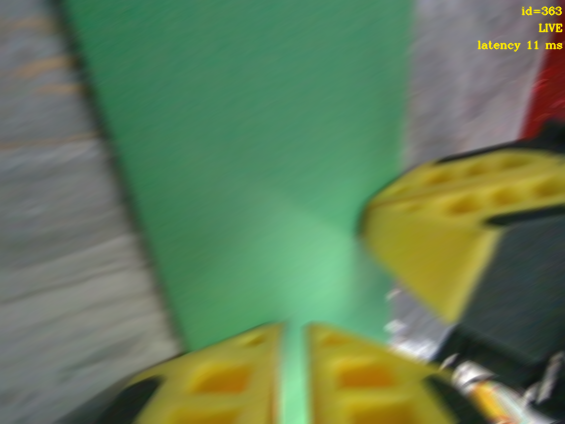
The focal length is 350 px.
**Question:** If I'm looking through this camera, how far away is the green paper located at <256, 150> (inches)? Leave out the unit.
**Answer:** 2.9

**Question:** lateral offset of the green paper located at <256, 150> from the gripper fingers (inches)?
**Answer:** 0.3 left

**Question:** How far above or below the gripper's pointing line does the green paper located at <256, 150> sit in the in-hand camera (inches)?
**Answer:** 2.0 up

